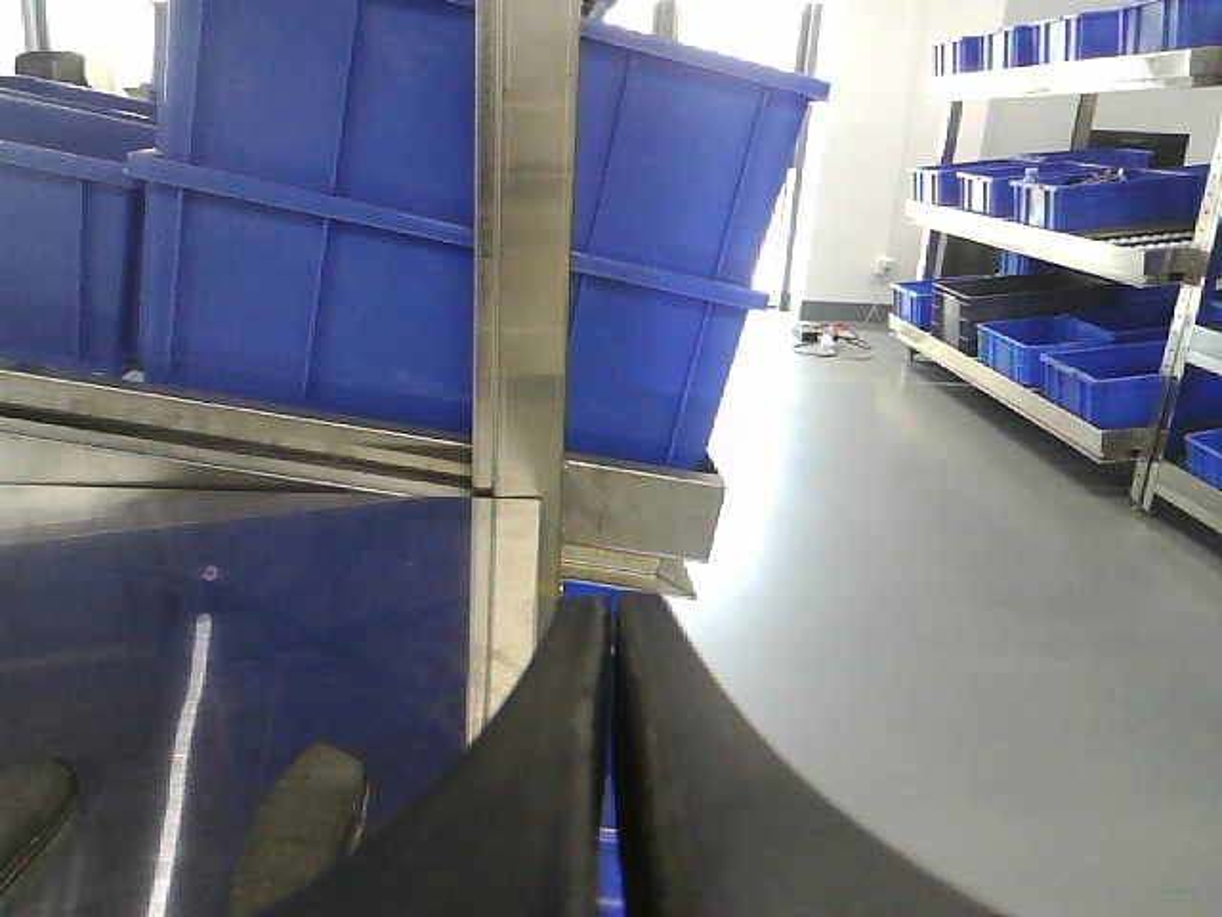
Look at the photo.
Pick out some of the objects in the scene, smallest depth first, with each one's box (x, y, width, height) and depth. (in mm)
- metal storage rack: [0, 0, 724, 736]; 669 mm
- blue plastic bin: [158, 0, 671, 285]; 699 mm
- blue plastic bin: [128, 153, 638, 315]; 706 mm
- blue plastic bin: [0, 92, 153, 282]; 715 mm

